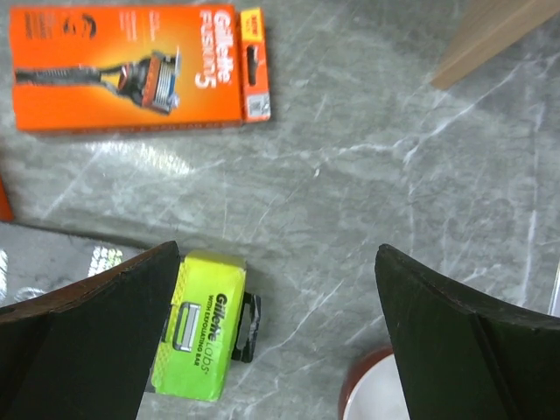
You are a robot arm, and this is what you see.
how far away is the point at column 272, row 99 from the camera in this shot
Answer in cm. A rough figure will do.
Approx. 31 cm.
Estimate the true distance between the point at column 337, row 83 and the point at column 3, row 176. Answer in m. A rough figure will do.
Approx. 0.30 m.
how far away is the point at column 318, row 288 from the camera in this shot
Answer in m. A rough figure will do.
Approx. 0.31 m.
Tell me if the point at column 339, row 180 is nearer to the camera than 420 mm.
Yes.
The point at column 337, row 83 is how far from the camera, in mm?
Approx. 320 mm.
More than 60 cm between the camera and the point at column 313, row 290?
No.
